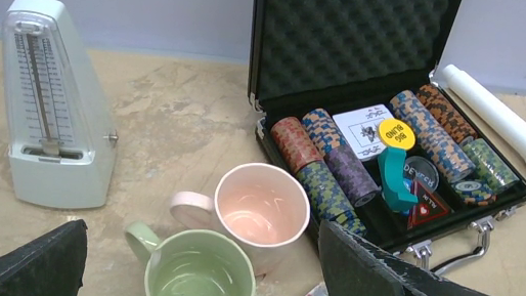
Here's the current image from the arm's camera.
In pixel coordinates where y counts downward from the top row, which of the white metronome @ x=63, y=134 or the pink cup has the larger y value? The pink cup.
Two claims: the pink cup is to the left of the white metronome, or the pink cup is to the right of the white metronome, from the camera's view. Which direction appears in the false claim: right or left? Left.
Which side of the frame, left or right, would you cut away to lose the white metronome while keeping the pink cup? Left.
